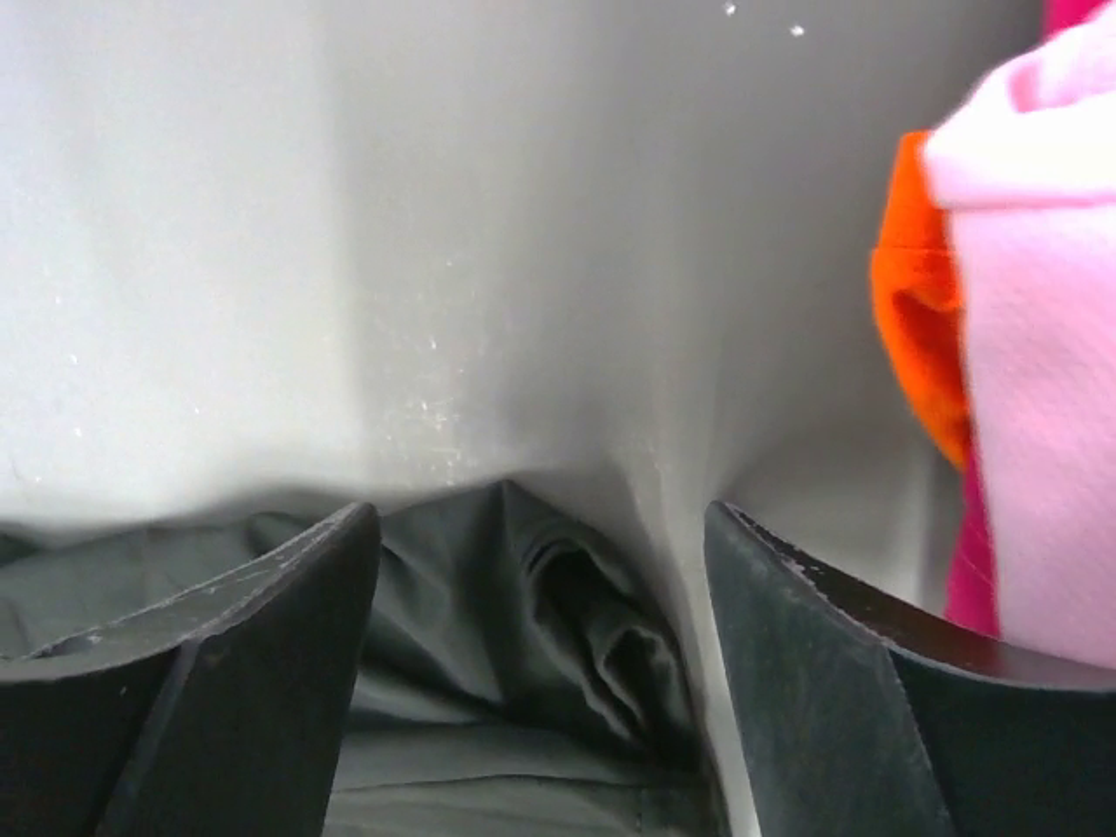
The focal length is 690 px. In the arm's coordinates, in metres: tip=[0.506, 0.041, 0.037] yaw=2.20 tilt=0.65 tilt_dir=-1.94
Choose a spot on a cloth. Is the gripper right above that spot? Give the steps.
Cloth: at (1020, 164)
Spot straight below the gripper: (567, 487)
Error right in the picture ≈ 0.069 m
Error up in the picture ≈ 0.071 m
Picture right, in the arm's axes = (cos(yaw), sin(yaw)) = (cos(2.20), sin(2.20)) = (-0.589, 0.808)
Picture up, in the arm's axes = (-sin(yaw), cos(yaw)) = (-0.808, -0.589)
Move = error right × picture right + error up × picture up = 0.069 × (-0.589, 0.808) + 0.071 × (-0.808, -0.589) = (-0.098, 0.014) m
Target = tip + move = (0.506, 0.041) + (-0.098, 0.014) = (0.408, 0.055) m
Length of the move = √((-0.098)² + 0.014²) = 0.099 m
Lined up (within 0.02 m)? 0.099 ≥ 0.02, so no
